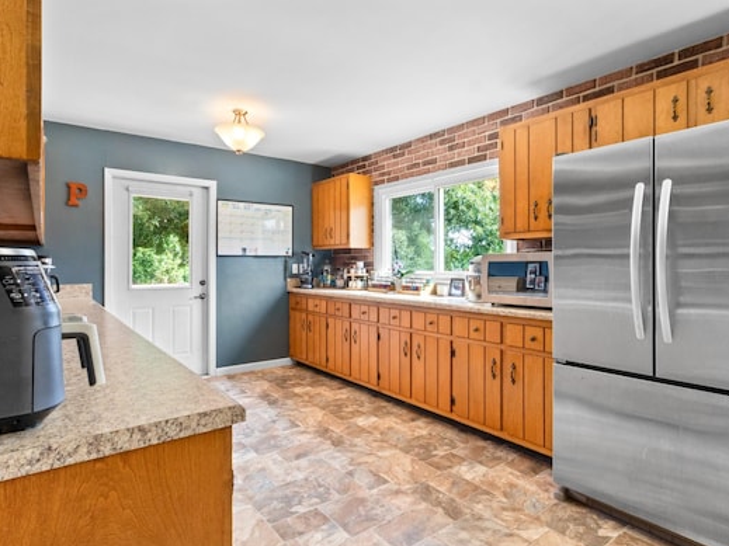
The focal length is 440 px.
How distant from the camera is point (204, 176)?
4.38m

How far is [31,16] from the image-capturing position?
2.14 ft

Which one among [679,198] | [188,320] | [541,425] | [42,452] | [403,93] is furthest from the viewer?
[188,320]

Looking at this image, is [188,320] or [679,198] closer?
[679,198]

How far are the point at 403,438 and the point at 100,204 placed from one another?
10.6 feet

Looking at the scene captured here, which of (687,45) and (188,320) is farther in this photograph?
(188,320)

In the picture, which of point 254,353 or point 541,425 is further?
point 254,353

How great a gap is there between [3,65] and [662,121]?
8.70 feet

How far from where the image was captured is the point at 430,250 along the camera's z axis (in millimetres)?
4142

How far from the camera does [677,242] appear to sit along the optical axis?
1801 mm

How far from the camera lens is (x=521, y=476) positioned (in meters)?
2.45

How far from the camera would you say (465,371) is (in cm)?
304

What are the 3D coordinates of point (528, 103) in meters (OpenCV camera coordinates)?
(1.18, -1.22, 3.19)

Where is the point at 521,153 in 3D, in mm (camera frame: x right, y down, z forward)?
(1026, -780, 2901)

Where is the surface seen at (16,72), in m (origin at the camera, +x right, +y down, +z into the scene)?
(-0.52, -0.30, 0.65)

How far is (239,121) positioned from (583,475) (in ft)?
10.8

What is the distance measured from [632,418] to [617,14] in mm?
1885

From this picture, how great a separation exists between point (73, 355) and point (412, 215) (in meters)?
3.39

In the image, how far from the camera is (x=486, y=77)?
2.80m

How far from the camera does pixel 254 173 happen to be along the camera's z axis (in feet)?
15.5

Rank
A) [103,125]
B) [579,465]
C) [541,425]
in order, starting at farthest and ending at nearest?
[103,125] > [541,425] > [579,465]

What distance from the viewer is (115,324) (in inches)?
82.6

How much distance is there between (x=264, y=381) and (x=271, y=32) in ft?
10.3
